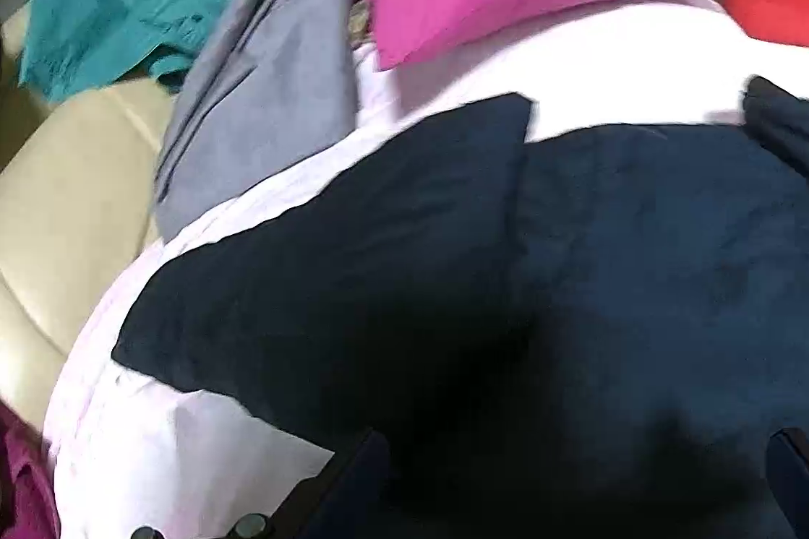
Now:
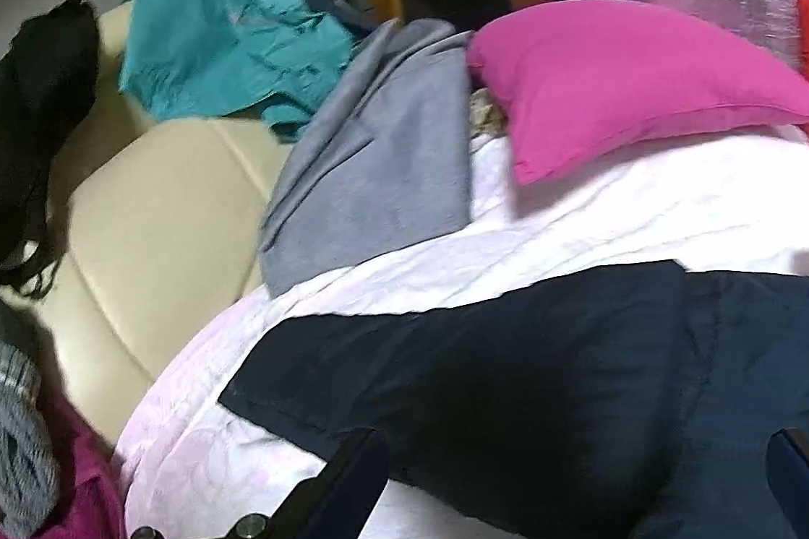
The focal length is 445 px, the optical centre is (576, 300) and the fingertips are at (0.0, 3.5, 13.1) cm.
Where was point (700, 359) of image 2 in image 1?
[576, 211]
